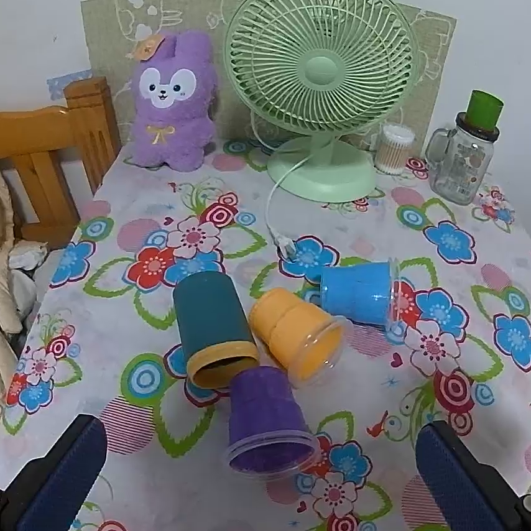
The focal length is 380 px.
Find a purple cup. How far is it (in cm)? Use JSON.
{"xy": [265, 423], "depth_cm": 27.2}
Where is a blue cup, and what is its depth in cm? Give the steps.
Location: (362, 290)
Edges: (319, 296), (391, 296)
Size in the image = 391 - 319 = 72 px
True size ≈ 7.2 cm
Distance from the camera = focal length · true size / size in the image = 380 · 7.2 / 72 = 38.0 cm
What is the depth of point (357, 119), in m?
0.41
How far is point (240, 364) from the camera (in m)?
0.37
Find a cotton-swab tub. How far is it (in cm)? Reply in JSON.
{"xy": [393, 147], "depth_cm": 55.6}
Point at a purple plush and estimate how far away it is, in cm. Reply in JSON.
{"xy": [172, 103], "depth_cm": 49.9}
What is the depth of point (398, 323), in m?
0.41
